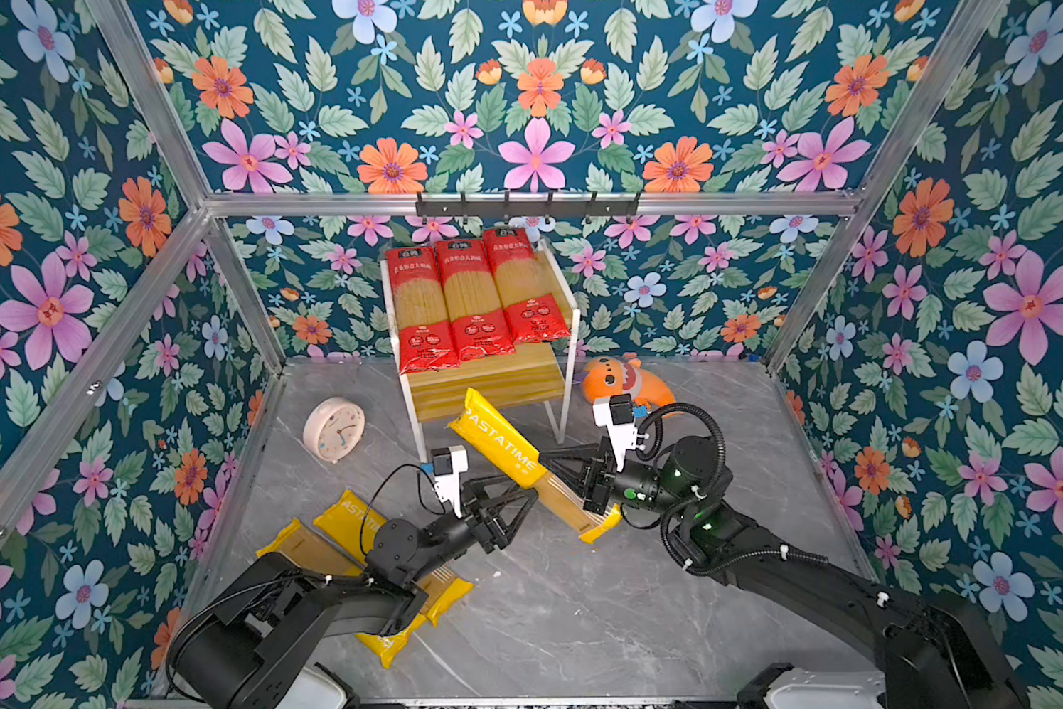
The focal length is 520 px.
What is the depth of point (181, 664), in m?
0.452
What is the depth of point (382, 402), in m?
1.154
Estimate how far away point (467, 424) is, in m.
0.738
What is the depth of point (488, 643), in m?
0.842
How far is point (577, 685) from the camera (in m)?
0.805
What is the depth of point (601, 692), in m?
0.797
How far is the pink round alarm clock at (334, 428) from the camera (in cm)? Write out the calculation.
Actual size ≈ 12.8 cm
Edges: (317, 456), (352, 400)
Apparent size = √((352 − 317)² + (456 − 400)²) = 66 px
Distance = focal length × actual size ÷ apparent size = 520 × 12.8 ÷ 66 = 100.8 cm
